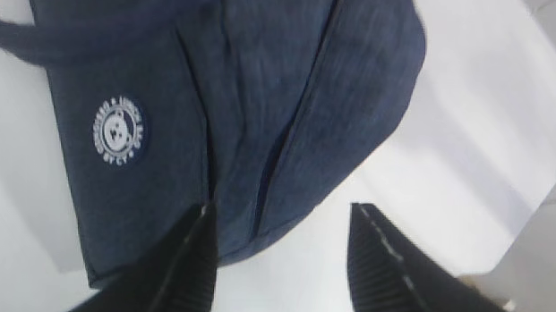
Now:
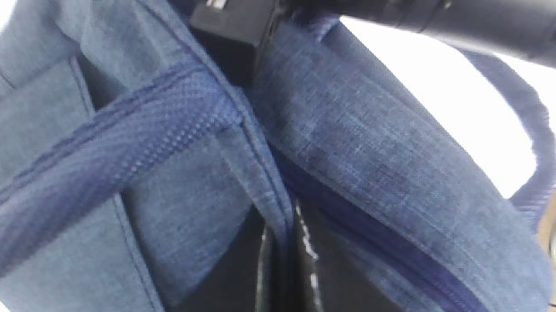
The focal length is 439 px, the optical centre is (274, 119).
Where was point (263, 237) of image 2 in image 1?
on the gripper
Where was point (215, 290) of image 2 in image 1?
on the gripper
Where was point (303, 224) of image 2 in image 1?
on the gripper
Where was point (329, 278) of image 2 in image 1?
on the gripper
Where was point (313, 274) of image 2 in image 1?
on the gripper
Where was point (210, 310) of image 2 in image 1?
on the gripper
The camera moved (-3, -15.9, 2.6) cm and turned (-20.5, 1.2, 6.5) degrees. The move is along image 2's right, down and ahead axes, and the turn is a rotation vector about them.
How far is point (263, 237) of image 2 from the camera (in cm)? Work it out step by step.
In image 1: it moves with the camera, so can't triangulate
Estimated depth ≈ 9.5 cm
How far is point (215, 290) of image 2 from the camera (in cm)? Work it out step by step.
In image 1: it moves with the camera, so can't triangulate
Estimated depth ≈ 7.6 cm
